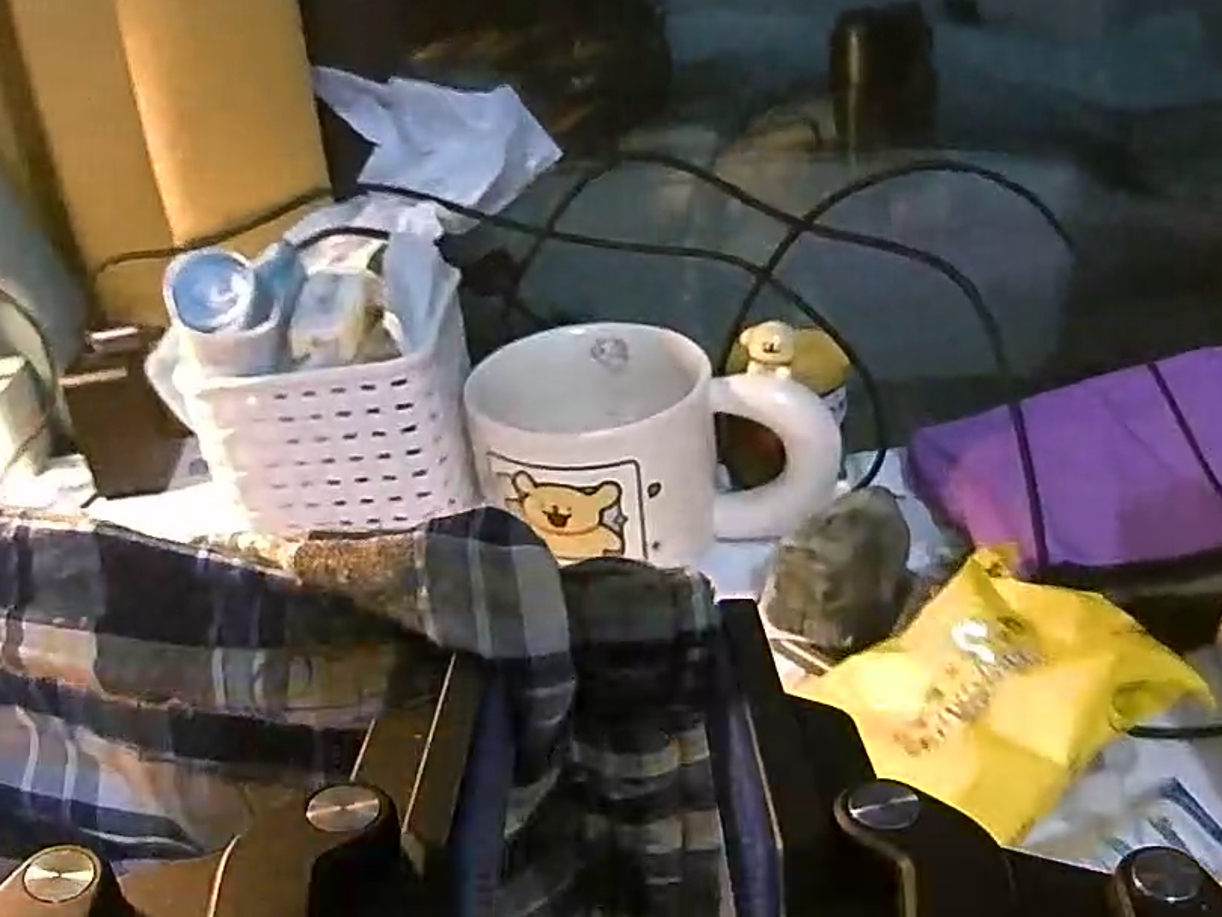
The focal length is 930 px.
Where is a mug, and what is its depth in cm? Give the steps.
Location: (590, 427)
Endpoints: (470, 437), (841, 452)
Apparent span = √((841 - 470)² + (452 - 437)²) = 371 px
Real span ≈ 14.3 cm
Depth = focal length × real span / apparent span = 930 × 14.3 / 371 = 35.8 cm
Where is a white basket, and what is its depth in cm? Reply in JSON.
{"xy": [364, 447], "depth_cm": 32.2}
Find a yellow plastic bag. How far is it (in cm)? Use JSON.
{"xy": [1010, 679], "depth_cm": 22.1}
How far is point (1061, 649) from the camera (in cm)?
22.6
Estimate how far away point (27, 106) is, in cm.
34.2
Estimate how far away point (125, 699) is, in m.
0.113
